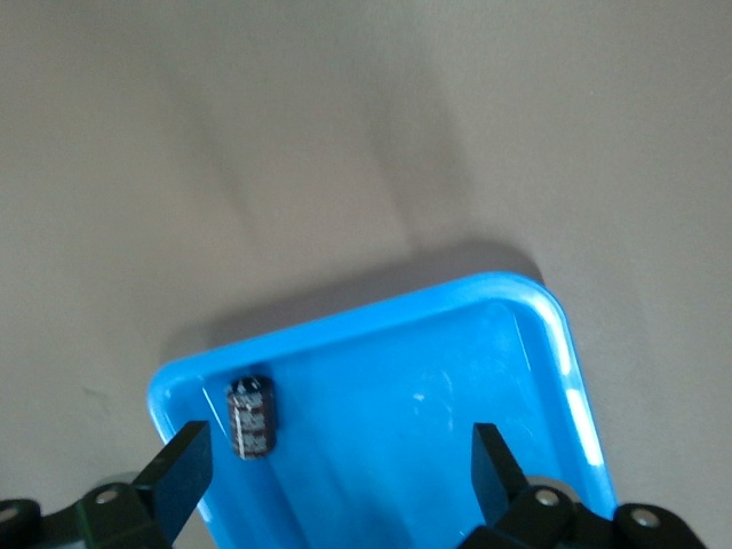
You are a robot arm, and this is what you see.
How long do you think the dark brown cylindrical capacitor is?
2.0 inches
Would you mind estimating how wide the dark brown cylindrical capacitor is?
1.1 inches
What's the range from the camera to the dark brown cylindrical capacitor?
11.0 inches
